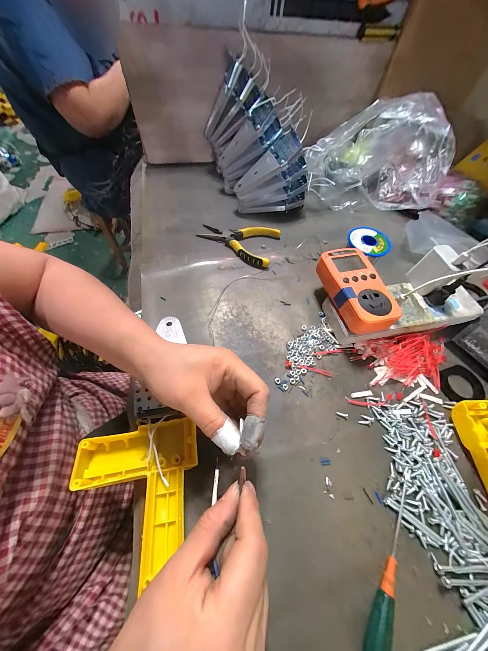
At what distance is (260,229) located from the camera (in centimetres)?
43.2

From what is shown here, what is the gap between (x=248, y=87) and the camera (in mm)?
417

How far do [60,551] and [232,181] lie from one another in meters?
0.618

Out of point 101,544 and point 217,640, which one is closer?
point 217,640

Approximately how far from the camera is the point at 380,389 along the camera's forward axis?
0.961 feet

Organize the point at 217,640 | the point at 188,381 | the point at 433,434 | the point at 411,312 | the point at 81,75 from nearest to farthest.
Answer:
the point at 217,640, the point at 188,381, the point at 433,434, the point at 411,312, the point at 81,75

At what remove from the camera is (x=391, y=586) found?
0.194 m

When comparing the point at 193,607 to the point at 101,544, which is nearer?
the point at 193,607

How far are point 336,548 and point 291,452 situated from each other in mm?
88

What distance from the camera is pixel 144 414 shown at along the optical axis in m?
0.219

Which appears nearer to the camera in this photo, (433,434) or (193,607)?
(193,607)

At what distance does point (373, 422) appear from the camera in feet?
0.887

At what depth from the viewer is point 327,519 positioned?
22.3 cm

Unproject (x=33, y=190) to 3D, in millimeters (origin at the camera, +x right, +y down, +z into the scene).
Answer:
(-1554, -998, 1643)

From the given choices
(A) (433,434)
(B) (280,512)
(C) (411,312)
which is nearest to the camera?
(B) (280,512)

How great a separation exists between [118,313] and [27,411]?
10.7cm

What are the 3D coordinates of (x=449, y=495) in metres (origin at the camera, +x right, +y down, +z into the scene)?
(0.218, 0.180, 0.236)

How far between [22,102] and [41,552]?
108.4cm

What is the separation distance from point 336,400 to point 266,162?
430 mm

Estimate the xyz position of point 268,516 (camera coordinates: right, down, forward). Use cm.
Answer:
(2.4, 18.7, 21.8)

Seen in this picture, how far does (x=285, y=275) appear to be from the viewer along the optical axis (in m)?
0.385

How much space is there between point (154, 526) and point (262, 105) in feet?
2.028

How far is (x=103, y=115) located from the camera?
661mm
